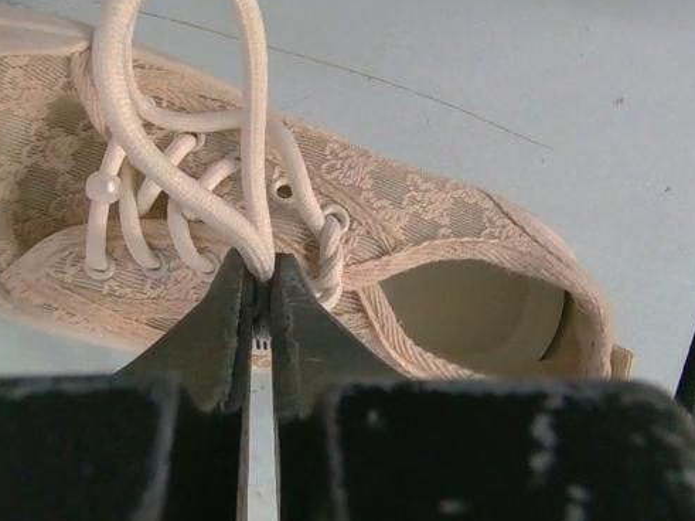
Query: Is the shoe at (13, 122) left or right of the gripper, and by how much? Roughly is fine. Tell me briefly.
Result: That's 7 centimeters to the left.
Query: Going 2 centimeters along the direction the fingers point: short of the shoe at (13, 122) still?
Result: yes
